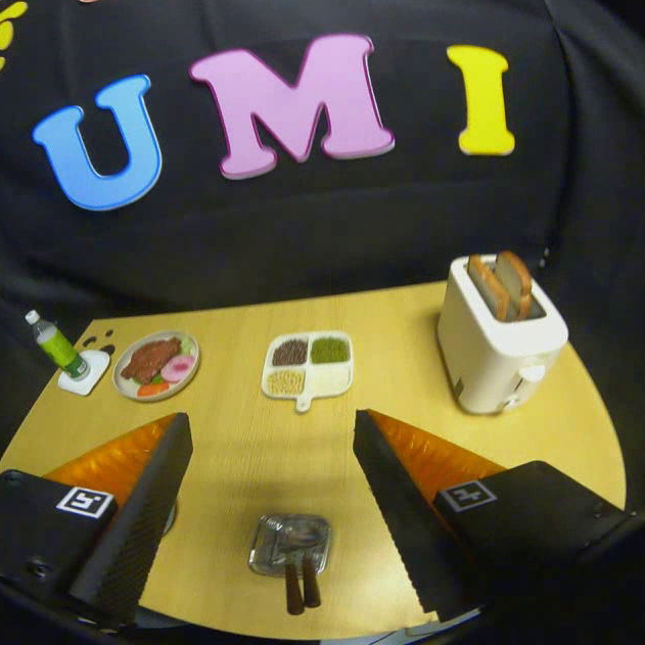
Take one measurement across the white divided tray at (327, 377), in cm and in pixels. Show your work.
True span ≈ 16.3 cm
Edge pixels: (262, 374), (353, 369)
Span in the image = √((353 - 262)² + (374 - 369)²) = 91 px
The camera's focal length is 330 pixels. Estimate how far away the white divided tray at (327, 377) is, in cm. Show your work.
Depth = focal length · true span / span in the image = 330 · 16.3 / 91 = 59.1 cm
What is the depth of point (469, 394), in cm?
37.2
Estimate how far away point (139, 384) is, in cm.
63.2
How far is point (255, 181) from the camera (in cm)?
64.3
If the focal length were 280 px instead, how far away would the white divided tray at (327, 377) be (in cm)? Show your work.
Depth = focal length · true span / span in the image = 280 · 16.3 / 91 = 50.2 cm
